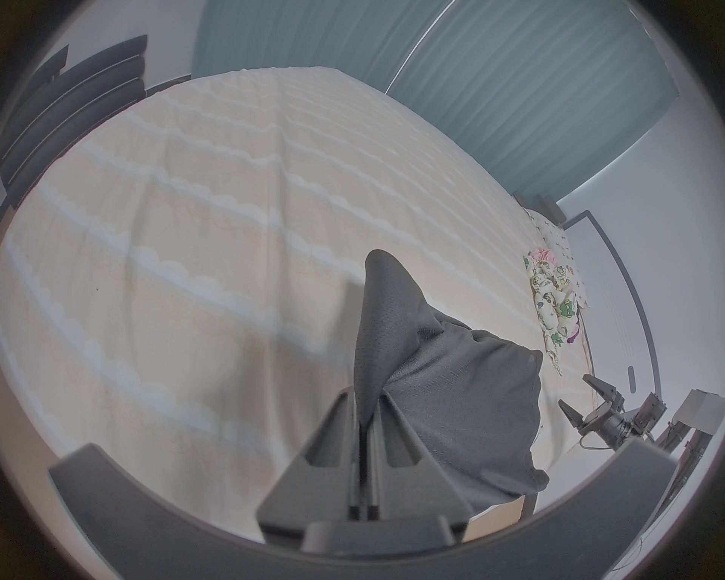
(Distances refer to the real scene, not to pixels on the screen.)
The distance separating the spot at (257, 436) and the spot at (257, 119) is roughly 14 inches.
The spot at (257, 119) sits 8 inches from the camera.
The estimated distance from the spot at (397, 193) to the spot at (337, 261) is 7 inches.
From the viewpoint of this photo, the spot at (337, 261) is 7 inches away.
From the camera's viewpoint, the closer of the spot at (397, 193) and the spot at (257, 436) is the spot at (257, 436).
